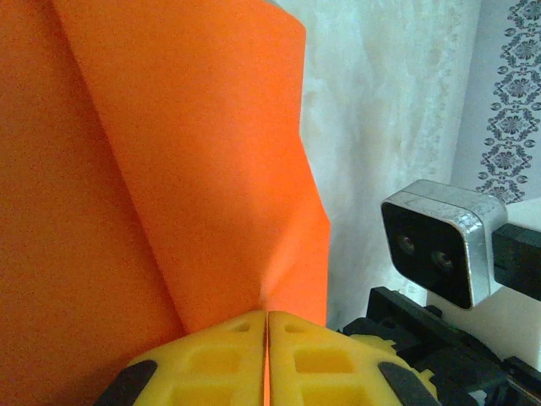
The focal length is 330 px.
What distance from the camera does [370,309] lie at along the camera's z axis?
0.18 m

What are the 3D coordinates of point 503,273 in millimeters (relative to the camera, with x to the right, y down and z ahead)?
(85, 24, 117)

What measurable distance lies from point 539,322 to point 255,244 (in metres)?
0.11

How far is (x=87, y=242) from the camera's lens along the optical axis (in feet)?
0.19

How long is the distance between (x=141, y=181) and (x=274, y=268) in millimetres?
49

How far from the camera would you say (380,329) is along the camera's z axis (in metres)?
0.15

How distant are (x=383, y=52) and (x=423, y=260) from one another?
10.7 centimetres

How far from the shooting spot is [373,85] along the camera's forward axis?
0.17 m

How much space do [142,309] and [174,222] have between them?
0.062 feet

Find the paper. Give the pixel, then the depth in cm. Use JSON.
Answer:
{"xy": [185, 169], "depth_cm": 6.9}

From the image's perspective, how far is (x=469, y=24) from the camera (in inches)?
16.80

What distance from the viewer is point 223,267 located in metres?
0.08

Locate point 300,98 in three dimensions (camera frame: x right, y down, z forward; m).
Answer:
(0.011, -0.033, 0.103)

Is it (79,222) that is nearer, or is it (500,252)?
(79,222)

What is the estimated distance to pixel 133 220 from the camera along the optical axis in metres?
0.06

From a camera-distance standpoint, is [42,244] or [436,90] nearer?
[42,244]

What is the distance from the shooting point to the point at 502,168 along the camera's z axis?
558mm

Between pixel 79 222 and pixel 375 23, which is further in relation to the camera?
pixel 375 23
